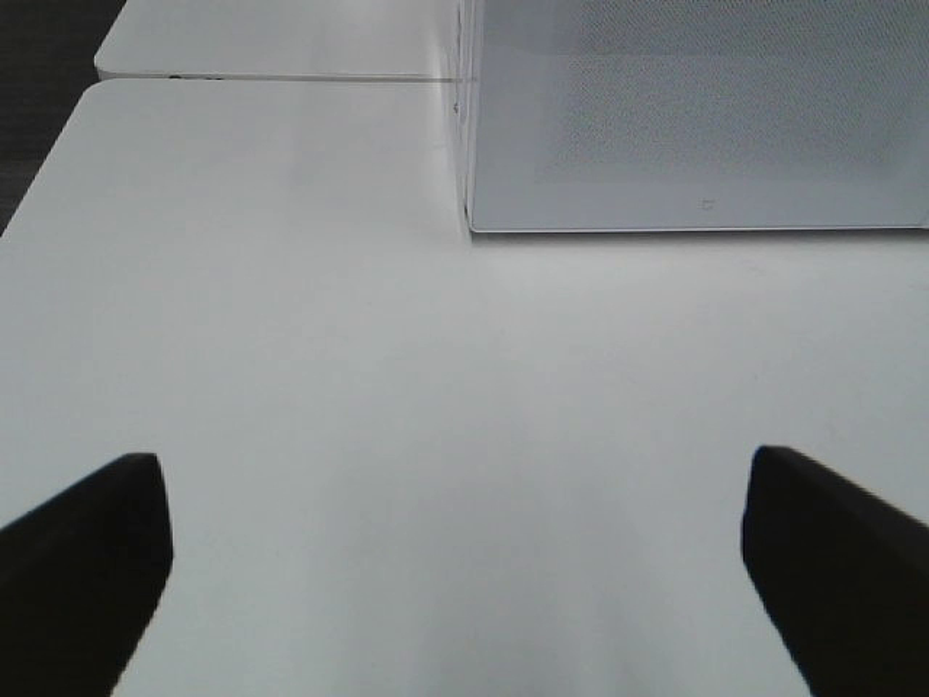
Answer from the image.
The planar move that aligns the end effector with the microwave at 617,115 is 10 centimeters right and 3 centimeters up.
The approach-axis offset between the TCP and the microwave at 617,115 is 37 centimeters.
